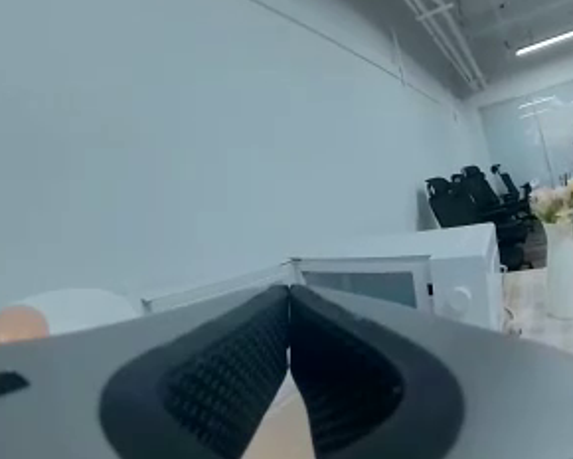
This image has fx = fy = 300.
pixel (481, 262) or pixel (267, 210) nearer to camera
1: pixel (267, 210) 2: pixel (481, 262)
2
What depth does the camera see pixel (376, 216) at?
1: 1.8 metres 2: 0.2 metres 3: 0.8 metres 4: 0.4 metres
1
Guess how far pixel (259, 270) is from the lens.
1: 0.7 metres 2: 1.4 metres
1
